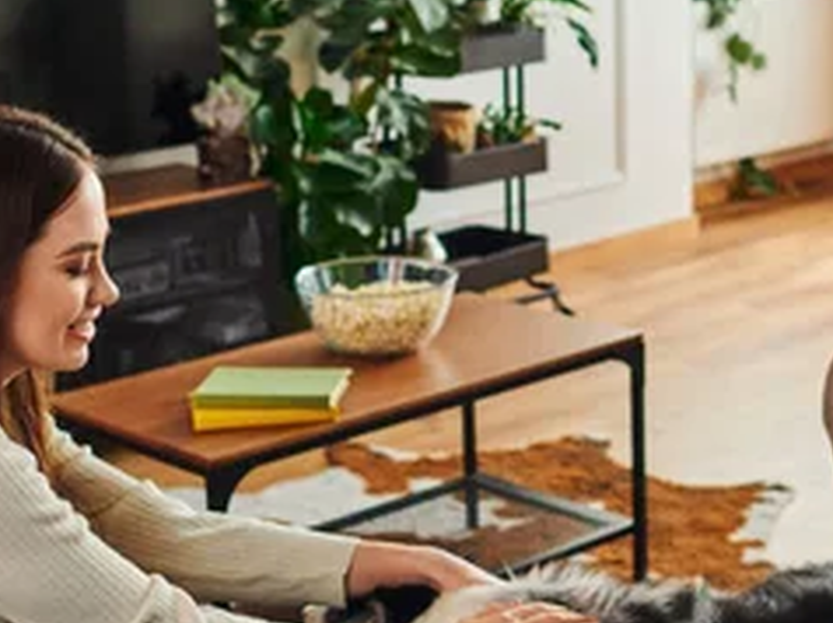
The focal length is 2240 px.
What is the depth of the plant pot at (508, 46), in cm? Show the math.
Endpoints: (461, 53), (546, 44)
Physical size ≈ 19.7 cm
Size in the image = √((546 - 461)² + (53 - 44)²) = 85 px
Depth = focal length · physical size / size in the image = 2240 · 19.7 / 85 = 519.2 cm
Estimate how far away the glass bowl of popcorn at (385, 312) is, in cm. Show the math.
Endpoints: (295, 289), (456, 289)
Physical size ≈ 24.8 cm
Size in the image = 456 - 295 = 161 px
Depth = focal length · physical size / size in the image = 2240 · 24.8 / 161 = 345.0 cm
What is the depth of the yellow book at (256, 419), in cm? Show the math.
Endpoints: (190, 420), (334, 419)
Physical size ≈ 20.5 cm
Size in the image = √((334 - 190)² + (420 - 419)²) = 144 px
Depth = focal length · physical size / size in the image = 2240 · 20.5 / 144 = 318.9 cm
